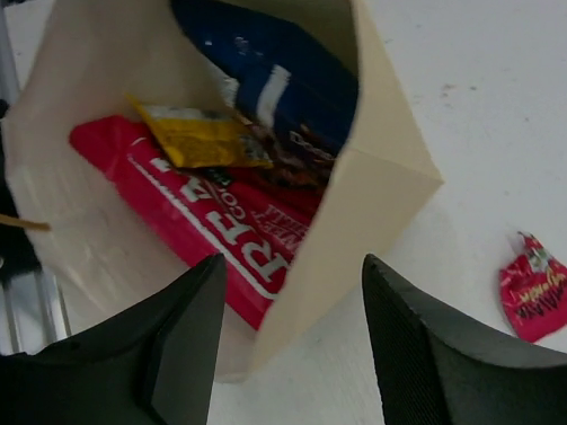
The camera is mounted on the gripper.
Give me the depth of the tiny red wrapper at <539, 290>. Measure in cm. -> About 41.7 cm from the camera.
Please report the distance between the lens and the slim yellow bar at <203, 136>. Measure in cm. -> Maybe 33.3 cm.
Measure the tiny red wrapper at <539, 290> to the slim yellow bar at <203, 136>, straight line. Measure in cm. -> Best guess: 34.3 cm.
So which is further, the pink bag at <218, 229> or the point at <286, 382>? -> Probably the point at <286, 382>.
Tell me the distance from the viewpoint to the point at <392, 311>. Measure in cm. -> Maybe 10.0 cm.
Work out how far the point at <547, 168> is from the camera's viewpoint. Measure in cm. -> The depth is 48.0 cm.
